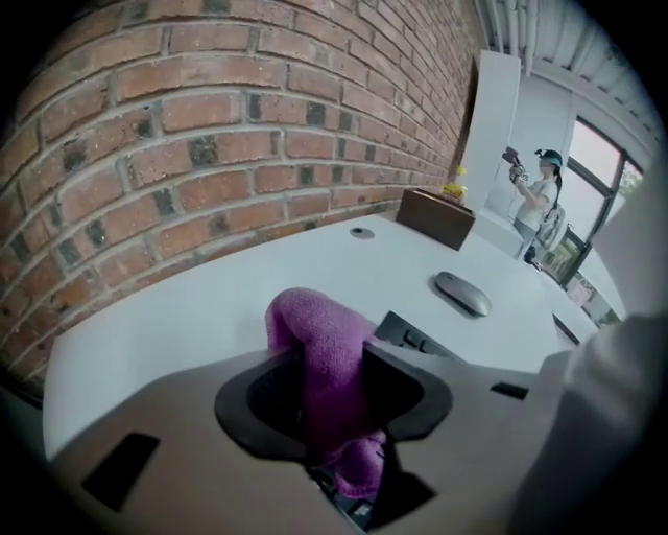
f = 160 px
dist pixel 310,256 to the purple cloth located at 319,335? Use millimeters. Use a full sentence.
=> As the crow flies, pixel 310,256 to the purple cloth located at 319,335 is 189 mm.
Distance from pixel 289,275 to pixel 457,229? Use millimeters. Use a full sentence.
=> Pixel 289,275 lies at a distance from pixel 457,229 of about 411 mm.
What's nearer the camera in this picture, pixel 310,256 or pixel 310,368? Use a full sentence.
=> Comparing pixel 310,256 with pixel 310,368, the nearer to the camera is pixel 310,368.
Estimate the camera's range to pixel 210,240. Use millimeters. Use a full sentence.
=> The scene depth at pixel 210,240 is 227 mm.
is the purple cloth located at 319,335 closer than 180 mm to the camera
=> Yep
depth of pixel 275,235
Use millimeters. Use a full sentence.
=> From the viewpoint of this photo, pixel 275,235 is 314 mm away.
